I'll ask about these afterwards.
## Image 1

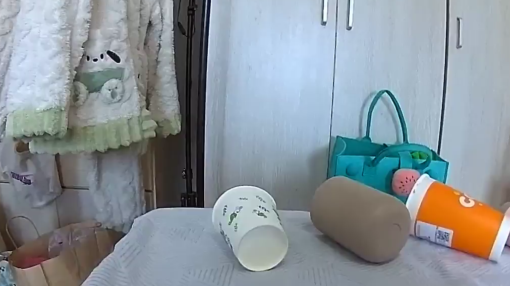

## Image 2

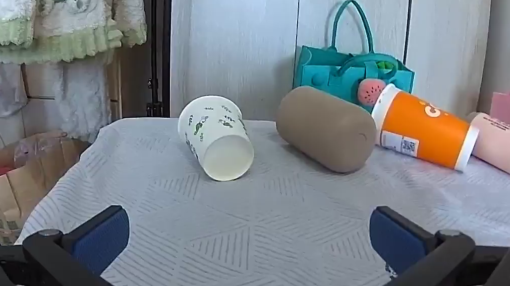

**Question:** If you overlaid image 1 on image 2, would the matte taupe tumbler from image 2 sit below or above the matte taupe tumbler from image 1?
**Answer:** Above

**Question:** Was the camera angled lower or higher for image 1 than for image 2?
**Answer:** Higher

